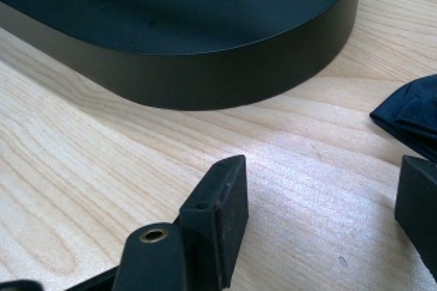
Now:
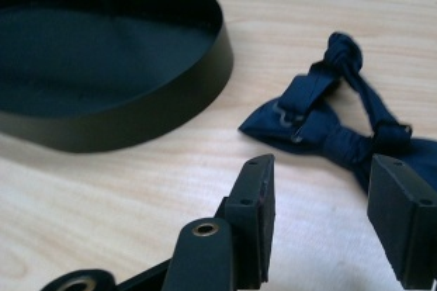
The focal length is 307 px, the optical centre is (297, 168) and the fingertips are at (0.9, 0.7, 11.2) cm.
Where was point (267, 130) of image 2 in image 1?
[429, 129]
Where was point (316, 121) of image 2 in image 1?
out of view
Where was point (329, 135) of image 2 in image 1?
out of view
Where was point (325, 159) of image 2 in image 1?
out of view
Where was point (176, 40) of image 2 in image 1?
out of view
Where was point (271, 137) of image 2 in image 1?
[428, 139]
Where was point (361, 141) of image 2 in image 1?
out of view
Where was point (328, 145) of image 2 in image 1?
out of view
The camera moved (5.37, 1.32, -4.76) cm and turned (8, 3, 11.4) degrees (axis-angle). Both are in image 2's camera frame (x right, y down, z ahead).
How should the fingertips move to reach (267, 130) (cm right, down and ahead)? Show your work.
Match in image 1: (429, 129)
Lens distortion: small
Without the rotation = (429, 129) rotated by (-8, -3, -11.4) degrees = (403, 149)
Parallax in x = 403 - 267 = 136 px
Pixels from centre = 403 - 297 = 106 px
Depth = (focal length * move right - pixels from centre * move ahead) / parallax = (307 * 5.37 - 106 * (-4.76)) / 136 = (1648.59 - (-504.56)) / 136 = 2153.15 / 136 = 15.8 cm
Right of the camera = (x - centre x) * depth / focal length = (267 - 297) * 15.8 / 307 = -1.5 cm
Down from the camera = (y - centre y) * depth / focal length = (130 - 168) * 15.8 / 307 = -2.0 cm
From the fingertips = (right, down, depth) - fingertips = (-1.5, -2.0, 15.8) - (0.9, 0.7, 11.2) = (-2.4, -2.7, 4.6) cm
Would closing now pinch that exact spot? no
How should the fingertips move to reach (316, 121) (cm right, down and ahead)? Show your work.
Match in image 1: out of view, so can't triangulate
Depth ≈ 15.3 cm
Right of the camera = (x - centre x) * depth / focal length = (316 - 297) * 15.3 / 307 = 0.9 cm
Down from the camera = (y - centre y) * depth / focal length = (121 - 168) * 15.3 / 307 = -2.3 cm
From the fingertips = (right, down, depth) - fingertips = (0.9, -2.3, 15.3) - (0.9, 0.7, 11.2) = (0.0, -3.0, 4.1) cm
Would closing now pinch that exact spot? no
